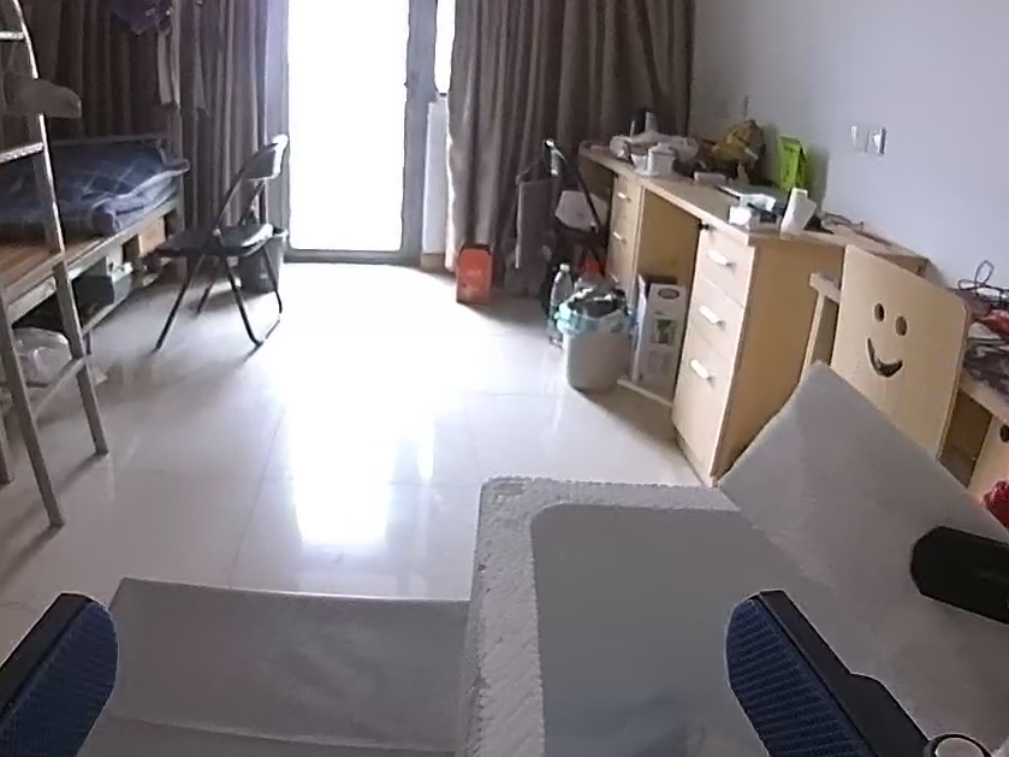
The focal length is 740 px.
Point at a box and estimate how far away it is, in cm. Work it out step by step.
Position in the image: (664, 301)
Edges: (649, 390), (665, 280)
Size in pixels = √((665 - 649)² + (390 - 280)²) = 111 px
True size ≈ 38.3 cm
Distance = focal length × true size / size in pixels = 740 × 38.3 / 111 = 255.3 cm
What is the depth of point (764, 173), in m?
2.546
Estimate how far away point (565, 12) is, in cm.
321.6
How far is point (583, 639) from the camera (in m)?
0.281
